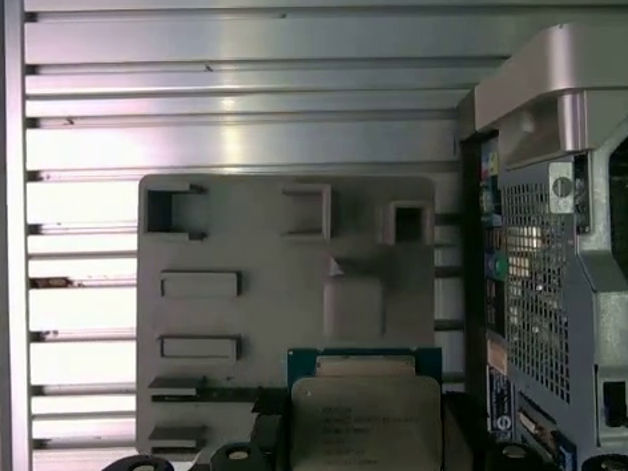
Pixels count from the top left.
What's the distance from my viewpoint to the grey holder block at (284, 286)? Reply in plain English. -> Around 0.389 meters.
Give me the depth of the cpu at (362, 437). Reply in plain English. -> The depth is 0.152 meters.
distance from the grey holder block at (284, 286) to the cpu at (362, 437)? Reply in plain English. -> Approximately 0.241 meters.
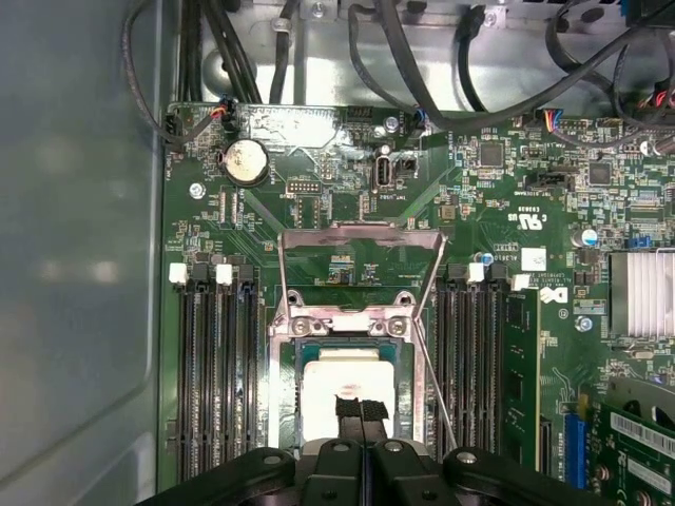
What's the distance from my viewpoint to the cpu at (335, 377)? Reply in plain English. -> Around 0.199 meters.
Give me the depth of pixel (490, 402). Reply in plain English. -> The depth is 0.208 meters.
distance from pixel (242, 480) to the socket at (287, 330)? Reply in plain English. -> Approximately 0.109 meters.
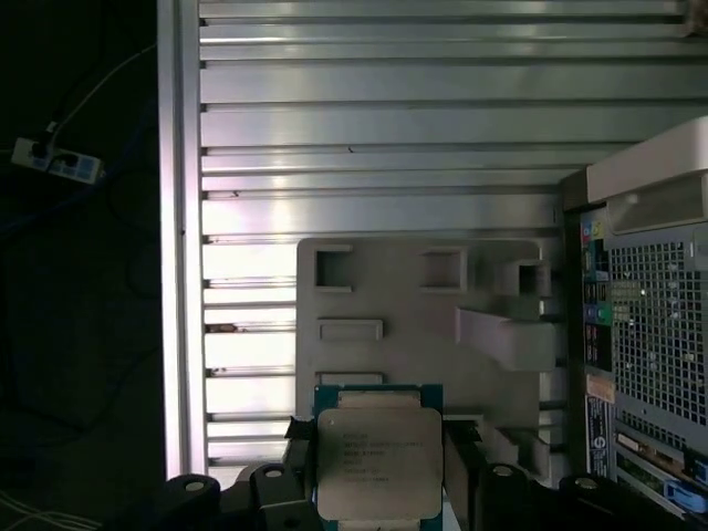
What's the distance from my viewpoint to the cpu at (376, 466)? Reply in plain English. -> Around 0.149 meters.
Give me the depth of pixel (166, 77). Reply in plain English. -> The depth is 0.390 meters.
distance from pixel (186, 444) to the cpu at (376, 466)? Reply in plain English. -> Approximately 0.299 meters.
